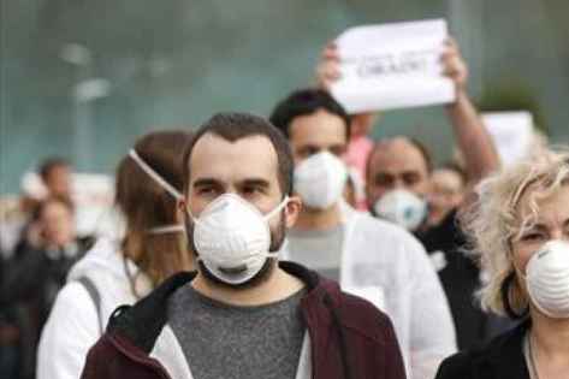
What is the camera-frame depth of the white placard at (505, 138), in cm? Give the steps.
Edge pixels: (484, 125), (535, 125)
Real size across the line of sight ≈ 27.6 cm
Size in pixels = 535 - 484 = 51 px
Focal length ≈ 4840 px
Depth = focal length × real size / size in pixels = 4840 × 27.6 / 51 = 2619.3 cm
